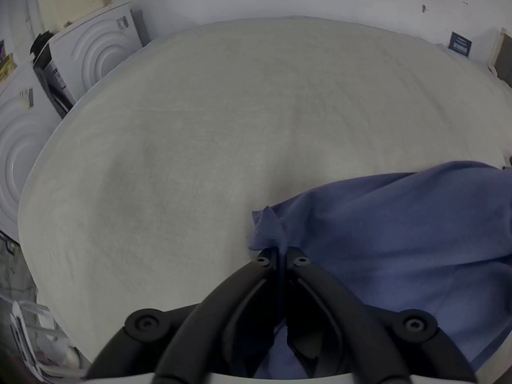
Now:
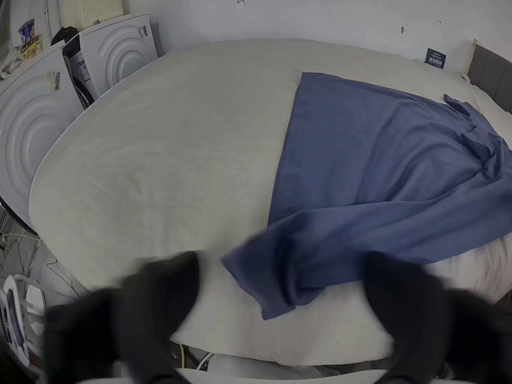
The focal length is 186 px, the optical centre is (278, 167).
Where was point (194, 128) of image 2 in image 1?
[117, 185]
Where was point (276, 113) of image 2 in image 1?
[222, 161]
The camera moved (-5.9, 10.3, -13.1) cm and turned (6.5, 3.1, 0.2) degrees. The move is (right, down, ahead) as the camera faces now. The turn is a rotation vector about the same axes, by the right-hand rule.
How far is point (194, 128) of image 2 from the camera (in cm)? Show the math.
Same point in image 1: (117, 185)
Lens distortion: too large to triangulate
Depth by eye ≈ 28.0 cm
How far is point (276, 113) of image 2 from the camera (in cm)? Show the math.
Same point in image 1: (222, 161)
Lens distortion: small
With the camera's turn undone = (222, 161) rotated by (-6.5, -3.1, -0.2) degrees = (211, 182)
Parallax in y = 182 - 113 = 69 px
Pixels from centre = 182 - 167 = 15 px
Depth = (focal length · move down - pixels from centre · move ahead) / parallax = (186 · 10.3 - 15 · (-13.1)) / 69 = (1915.8 - (-196.5)) / 69 = 2112.3 / 69 = 30.6 cm
